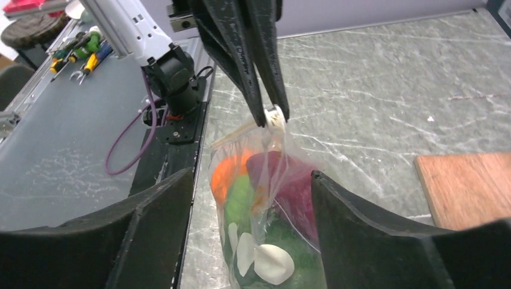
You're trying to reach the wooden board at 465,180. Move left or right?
Right
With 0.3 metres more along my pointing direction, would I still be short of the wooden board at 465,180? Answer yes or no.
No
